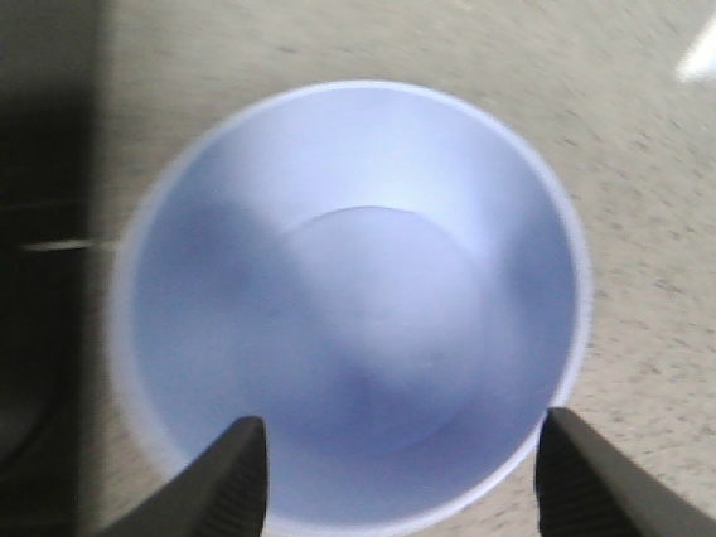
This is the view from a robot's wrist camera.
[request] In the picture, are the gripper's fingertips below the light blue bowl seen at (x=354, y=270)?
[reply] yes
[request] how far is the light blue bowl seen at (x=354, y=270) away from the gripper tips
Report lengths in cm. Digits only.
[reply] 15.7
